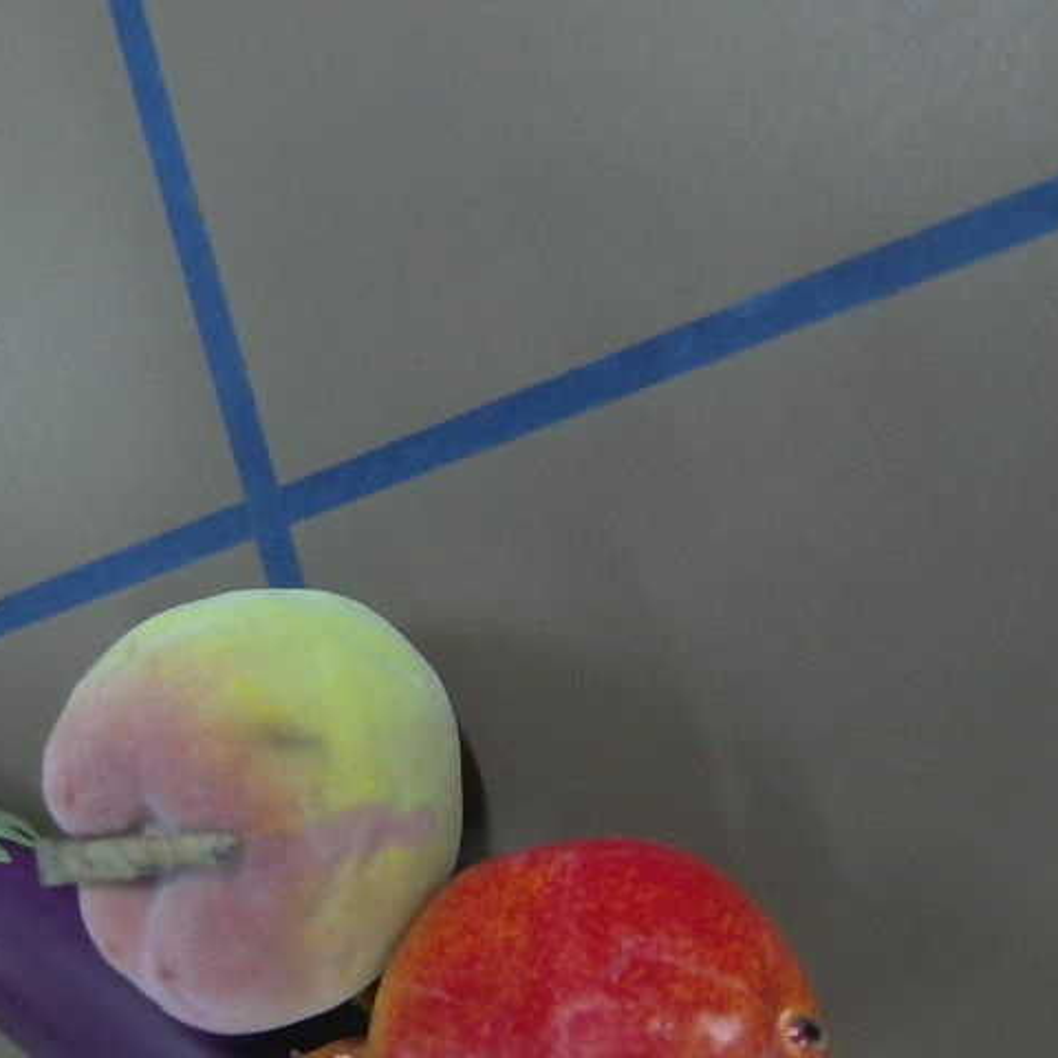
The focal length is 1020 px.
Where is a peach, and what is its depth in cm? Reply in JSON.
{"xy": [274, 717], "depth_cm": 17.7}
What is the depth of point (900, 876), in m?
0.199
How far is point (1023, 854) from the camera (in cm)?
19.1
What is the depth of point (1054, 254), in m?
0.193
